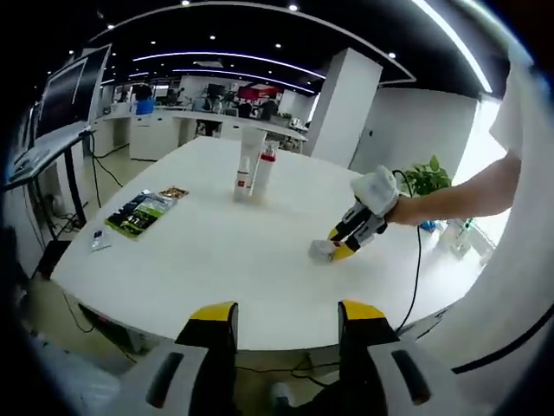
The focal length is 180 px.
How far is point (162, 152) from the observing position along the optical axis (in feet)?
7.00

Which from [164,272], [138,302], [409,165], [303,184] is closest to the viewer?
[138,302]

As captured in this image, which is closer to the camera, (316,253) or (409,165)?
(316,253)

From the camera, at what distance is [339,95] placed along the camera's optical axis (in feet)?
7.33

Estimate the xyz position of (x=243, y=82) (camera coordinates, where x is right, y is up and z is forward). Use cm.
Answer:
(-129.8, 424.9, 441.7)

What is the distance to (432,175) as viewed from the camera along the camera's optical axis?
0.76m

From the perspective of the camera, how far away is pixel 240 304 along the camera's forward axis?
0.23 metres

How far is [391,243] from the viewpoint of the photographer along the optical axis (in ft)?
1.68

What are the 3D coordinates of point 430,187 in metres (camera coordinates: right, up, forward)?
(0.801, 0.176, 0.763)

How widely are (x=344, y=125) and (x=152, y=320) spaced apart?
3056mm

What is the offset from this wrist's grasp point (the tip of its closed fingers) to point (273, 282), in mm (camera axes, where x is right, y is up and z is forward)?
(-17, -50, 158)

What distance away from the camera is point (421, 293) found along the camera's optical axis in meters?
0.34

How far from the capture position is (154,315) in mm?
167

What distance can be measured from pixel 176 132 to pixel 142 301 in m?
2.83

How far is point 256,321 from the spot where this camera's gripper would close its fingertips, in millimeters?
131

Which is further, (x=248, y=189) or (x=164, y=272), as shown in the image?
(x=248, y=189)

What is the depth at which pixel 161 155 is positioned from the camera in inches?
84.58

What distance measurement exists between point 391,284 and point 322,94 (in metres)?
3.24

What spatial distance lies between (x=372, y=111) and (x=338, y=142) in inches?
58.53

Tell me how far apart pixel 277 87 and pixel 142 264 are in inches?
237.47

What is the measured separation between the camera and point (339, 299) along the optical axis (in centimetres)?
28.5

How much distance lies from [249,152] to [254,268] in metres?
0.28

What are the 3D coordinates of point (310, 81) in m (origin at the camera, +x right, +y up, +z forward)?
(0.783, 4.348, 4.507)

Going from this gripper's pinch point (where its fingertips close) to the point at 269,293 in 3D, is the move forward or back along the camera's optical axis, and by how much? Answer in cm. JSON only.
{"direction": "forward", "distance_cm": 13.8}

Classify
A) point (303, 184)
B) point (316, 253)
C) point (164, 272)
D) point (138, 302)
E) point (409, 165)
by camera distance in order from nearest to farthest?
point (138, 302), point (164, 272), point (316, 253), point (303, 184), point (409, 165)

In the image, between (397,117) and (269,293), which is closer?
(269,293)

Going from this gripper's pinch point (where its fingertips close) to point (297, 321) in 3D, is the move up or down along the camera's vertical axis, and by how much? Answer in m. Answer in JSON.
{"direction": "down", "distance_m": 0.094}
